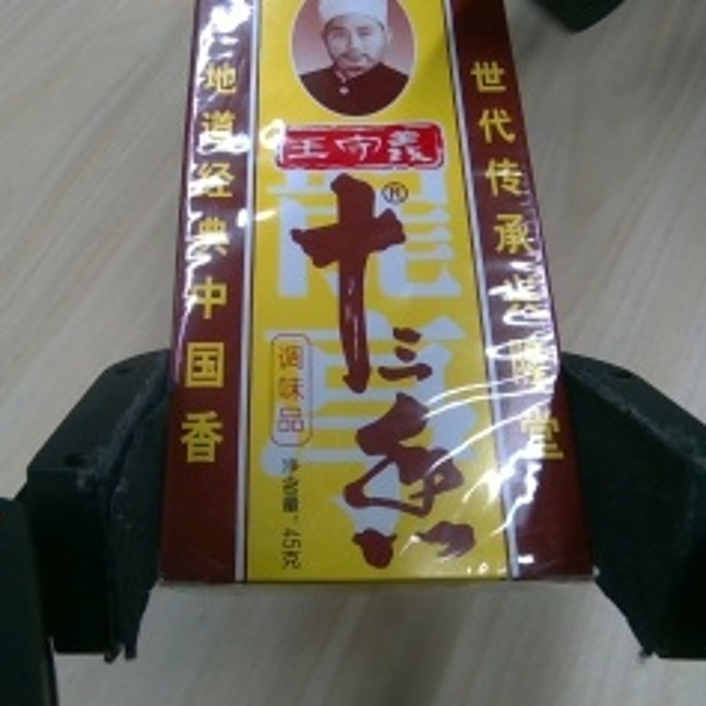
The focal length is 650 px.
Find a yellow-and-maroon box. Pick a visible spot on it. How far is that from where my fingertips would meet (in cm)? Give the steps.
Where the fingertips would meet: pixel (362, 400), depth ≈ 11.4 cm
Yellow-and-maroon box: pixel (370, 460), depth ≈ 8.0 cm
Forward = object depth - fingertip depth = 8.0 - 11.4 = -3.4 cm
Right of the fingertips ≈ -0.2 cm
Down from the fingertips ≈ 0.5 cm
Distance = sqrt(forward^2 + right^2 + down^2) = sqrt((-3.4)^2 + (-0.2)^2 + 0.5^2) = 3.4 cm
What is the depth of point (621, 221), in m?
0.179
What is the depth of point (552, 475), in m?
0.080
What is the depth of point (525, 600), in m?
0.138
